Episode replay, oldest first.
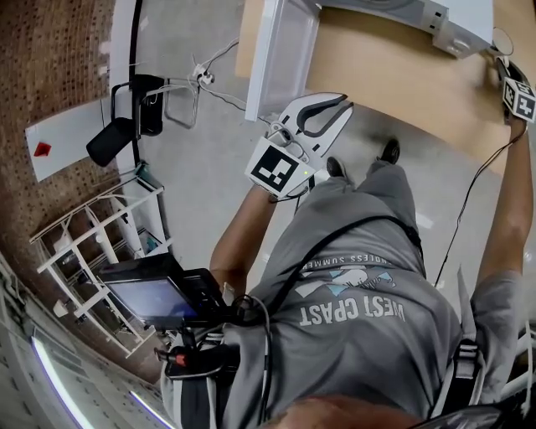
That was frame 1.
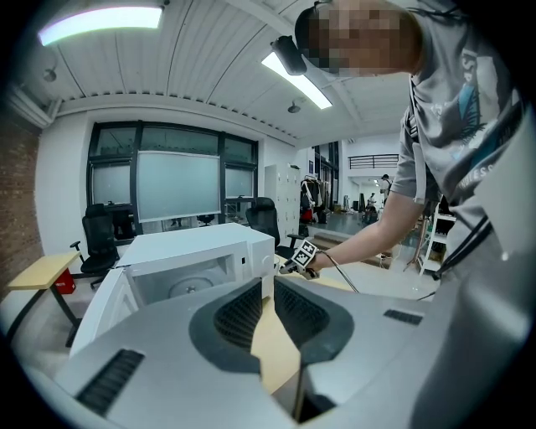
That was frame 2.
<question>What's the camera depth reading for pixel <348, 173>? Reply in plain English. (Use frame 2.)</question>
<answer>Seen from the camera, pixel <348, 173> lies at a depth of 16.9 ft.</answer>
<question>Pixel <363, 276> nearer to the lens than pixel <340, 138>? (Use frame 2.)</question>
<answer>Yep</answer>
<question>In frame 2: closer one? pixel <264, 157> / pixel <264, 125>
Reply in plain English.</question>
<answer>For pixel <264, 157> versus pixel <264, 125>, closer to the camera is pixel <264, 125>.</answer>
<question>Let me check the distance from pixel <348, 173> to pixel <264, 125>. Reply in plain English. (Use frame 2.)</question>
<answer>The real-world distance between pixel <348, 173> and pixel <264, 125> is approximately 15.0 ft.</answer>
